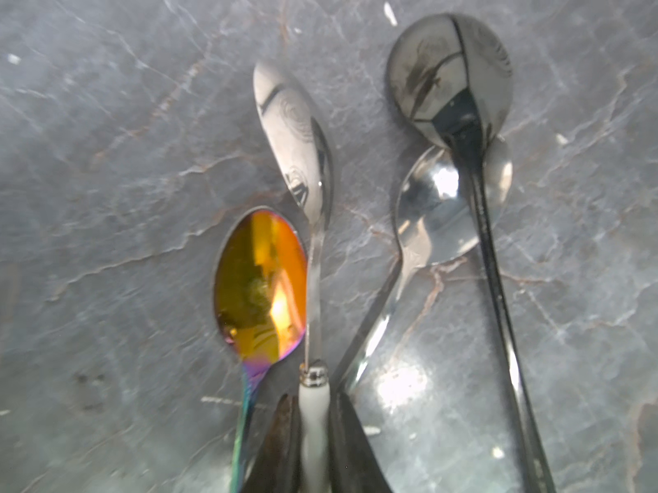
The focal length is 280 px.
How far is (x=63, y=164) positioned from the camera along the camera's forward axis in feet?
0.320

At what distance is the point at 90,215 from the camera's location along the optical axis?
9.8 cm

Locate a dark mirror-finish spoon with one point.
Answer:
(450, 72)

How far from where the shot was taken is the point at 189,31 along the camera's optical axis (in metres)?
0.103

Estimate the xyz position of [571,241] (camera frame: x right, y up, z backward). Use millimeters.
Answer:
(96, 2, -115)

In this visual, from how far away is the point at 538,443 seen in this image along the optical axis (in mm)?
111

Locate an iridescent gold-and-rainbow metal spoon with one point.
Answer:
(260, 282)

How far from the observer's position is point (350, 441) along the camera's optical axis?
70 mm

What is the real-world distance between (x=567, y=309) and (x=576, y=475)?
0.060 m

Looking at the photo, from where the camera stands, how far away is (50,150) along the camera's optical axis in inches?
3.83

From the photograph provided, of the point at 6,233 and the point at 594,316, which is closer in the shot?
the point at 6,233

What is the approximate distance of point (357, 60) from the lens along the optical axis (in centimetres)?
10.9

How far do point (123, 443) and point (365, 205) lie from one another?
4.84 inches

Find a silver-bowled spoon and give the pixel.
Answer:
[296, 141]

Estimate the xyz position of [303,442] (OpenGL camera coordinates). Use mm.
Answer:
(-8, -53, -78)

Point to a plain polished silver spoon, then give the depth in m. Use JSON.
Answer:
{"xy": [433, 218], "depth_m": 0.107}

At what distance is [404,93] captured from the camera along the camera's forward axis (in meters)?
0.108

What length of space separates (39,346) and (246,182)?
9.5 centimetres

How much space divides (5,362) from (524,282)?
7.78 inches
